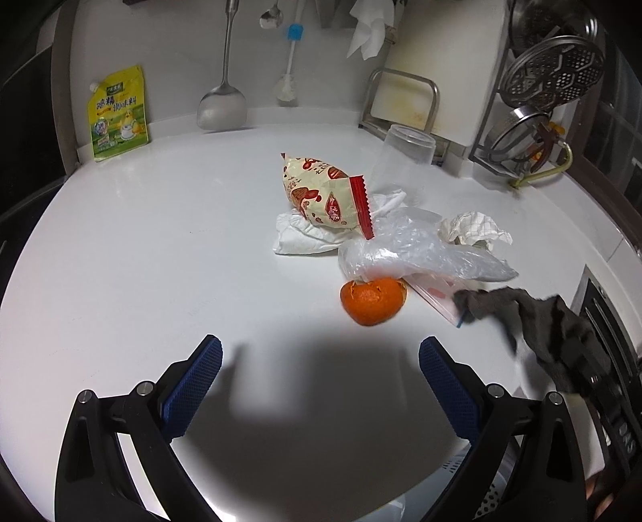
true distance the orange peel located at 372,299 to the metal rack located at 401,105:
454 millimeters
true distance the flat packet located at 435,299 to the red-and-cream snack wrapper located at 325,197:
117 millimeters
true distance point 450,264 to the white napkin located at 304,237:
105 millimeters
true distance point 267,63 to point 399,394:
555 millimeters
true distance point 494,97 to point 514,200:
247 millimeters
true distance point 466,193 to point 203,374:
452 millimeters
